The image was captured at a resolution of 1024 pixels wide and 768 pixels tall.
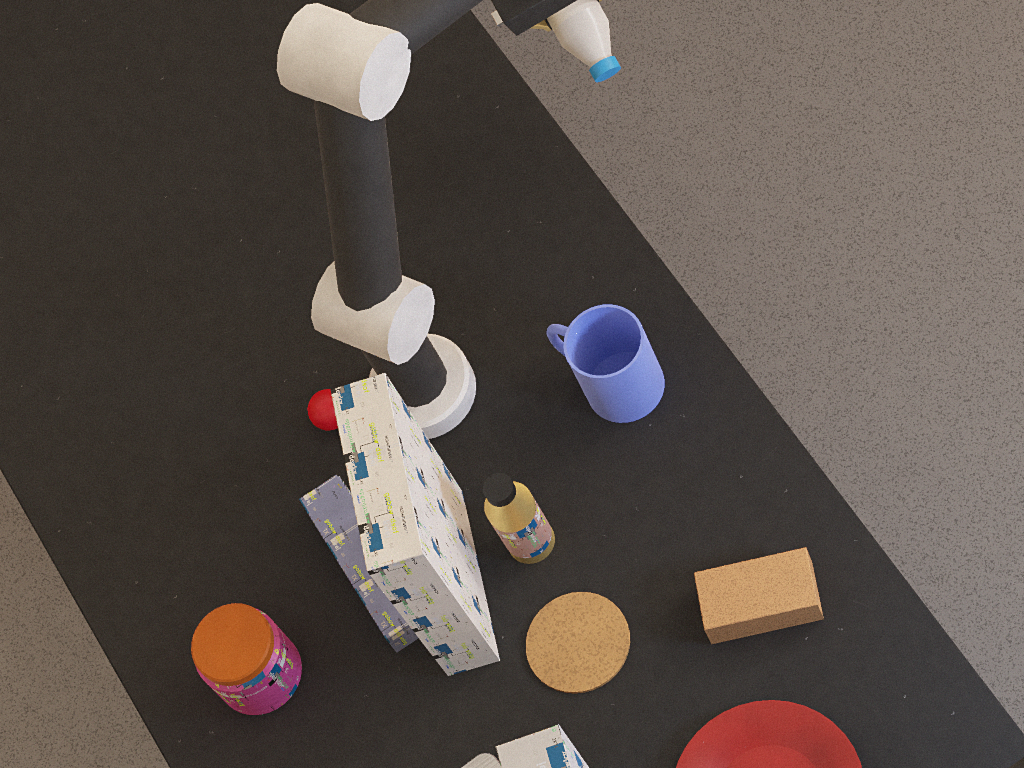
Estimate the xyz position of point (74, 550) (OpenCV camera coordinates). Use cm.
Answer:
(-45.7, 17.4, 293.8)

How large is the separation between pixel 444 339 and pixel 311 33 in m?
0.492

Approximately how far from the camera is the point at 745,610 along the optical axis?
268.3cm

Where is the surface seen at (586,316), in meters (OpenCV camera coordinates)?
(0.074, -0.067, 2.796)

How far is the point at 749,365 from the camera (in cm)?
377.1

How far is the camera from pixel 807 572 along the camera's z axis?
2684mm

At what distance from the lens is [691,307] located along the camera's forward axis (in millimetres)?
2885

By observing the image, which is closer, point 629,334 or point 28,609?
point 629,334

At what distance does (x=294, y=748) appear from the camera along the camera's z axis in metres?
2.780

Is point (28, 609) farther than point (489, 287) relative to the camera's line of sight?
Yes

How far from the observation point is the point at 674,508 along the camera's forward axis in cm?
279.2

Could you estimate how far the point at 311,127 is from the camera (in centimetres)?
309.7

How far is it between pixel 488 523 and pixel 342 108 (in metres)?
0.517

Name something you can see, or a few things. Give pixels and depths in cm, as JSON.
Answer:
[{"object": "box", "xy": [758, 595], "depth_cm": 268.6}, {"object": "ball", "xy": [322, 410], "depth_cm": 289.1}]

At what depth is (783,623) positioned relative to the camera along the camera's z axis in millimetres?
2698

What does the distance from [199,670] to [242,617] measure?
0.066m

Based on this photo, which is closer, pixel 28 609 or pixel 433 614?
pixel 433 614

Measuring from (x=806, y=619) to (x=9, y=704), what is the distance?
1498 mm
